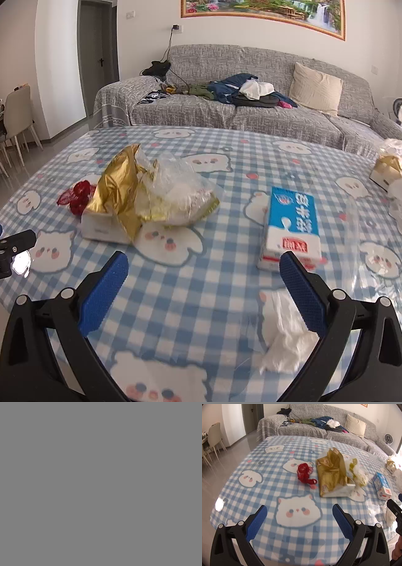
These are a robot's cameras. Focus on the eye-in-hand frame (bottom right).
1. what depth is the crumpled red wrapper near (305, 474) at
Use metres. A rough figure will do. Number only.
0.22
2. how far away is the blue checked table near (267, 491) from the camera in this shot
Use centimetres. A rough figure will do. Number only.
21
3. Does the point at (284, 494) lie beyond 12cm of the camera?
Yep
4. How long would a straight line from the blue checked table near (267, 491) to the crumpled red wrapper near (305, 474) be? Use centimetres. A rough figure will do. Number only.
11
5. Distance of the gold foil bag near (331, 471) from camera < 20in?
Yep
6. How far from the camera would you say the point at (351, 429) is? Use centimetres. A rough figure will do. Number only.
104
